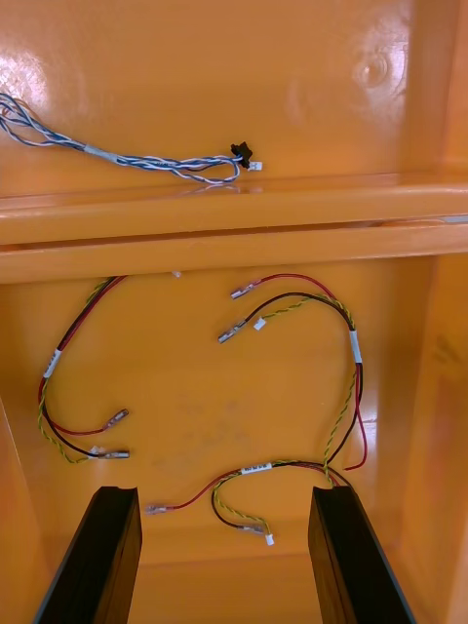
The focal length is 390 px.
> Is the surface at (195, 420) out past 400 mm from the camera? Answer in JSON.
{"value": false}
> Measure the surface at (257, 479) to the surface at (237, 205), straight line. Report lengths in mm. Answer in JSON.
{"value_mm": 222}
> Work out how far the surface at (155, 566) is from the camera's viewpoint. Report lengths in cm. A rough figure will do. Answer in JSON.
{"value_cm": 33}
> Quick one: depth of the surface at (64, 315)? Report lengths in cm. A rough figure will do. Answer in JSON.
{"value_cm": 25}
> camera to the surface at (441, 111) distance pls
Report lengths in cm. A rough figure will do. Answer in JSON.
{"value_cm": 22}
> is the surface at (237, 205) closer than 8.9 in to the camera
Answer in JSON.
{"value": true}
